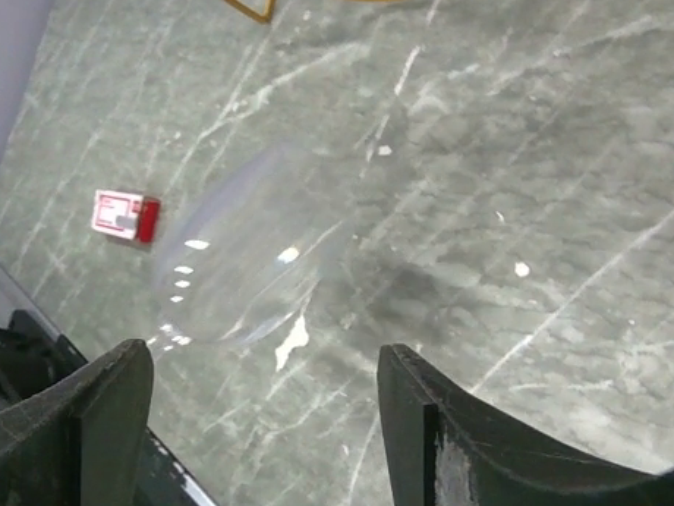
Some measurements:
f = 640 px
In this image, which is closer: point (x=142, y=302) or point (x=487, y=100)?
Point (x=487, y=100).
Straight-line distance, point (x=453, y=505) to point (x=38, y=134)? No need to be exact. Say it as you would aloud.
Sixty-nine centimetres.
Need the farther of point (x=453, y=505) and point (x=293, y=343) from the camera.
Point (x=293, y=343).
Estimate the camera's range to point (x=258, y=484). No need to be exact. Say it as you would aloud.
Forty centimetres.
Say the depth of point (x=38, y=134). No need to be exact. Say it as you would aloud.
Sixty-six centimetres.
How far does the camera sit from point (x=53, y=417)? No need to be exact. Say it as you would aloud.
Nine centimetres.
